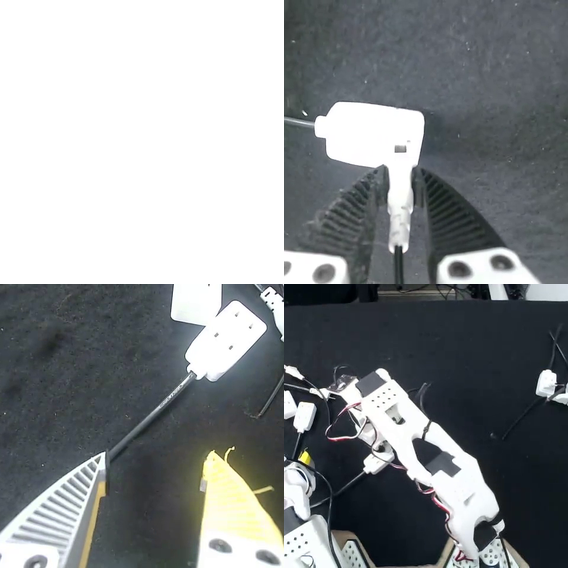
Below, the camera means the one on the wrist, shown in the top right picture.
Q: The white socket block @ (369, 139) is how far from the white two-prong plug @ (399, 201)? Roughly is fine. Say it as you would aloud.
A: four centimetres
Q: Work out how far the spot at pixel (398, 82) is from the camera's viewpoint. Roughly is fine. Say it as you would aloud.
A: thirteen centimetres
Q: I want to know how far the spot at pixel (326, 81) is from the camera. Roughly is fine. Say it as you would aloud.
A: thirteen centimetres
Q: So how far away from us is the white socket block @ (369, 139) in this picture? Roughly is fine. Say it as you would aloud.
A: fourteen centimetres
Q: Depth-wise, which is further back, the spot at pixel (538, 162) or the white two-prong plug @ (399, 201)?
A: the spot at pixel (538, 162)
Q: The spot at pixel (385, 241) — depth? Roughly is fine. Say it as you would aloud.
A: twenty-one centimetres
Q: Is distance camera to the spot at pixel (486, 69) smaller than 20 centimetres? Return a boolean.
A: true
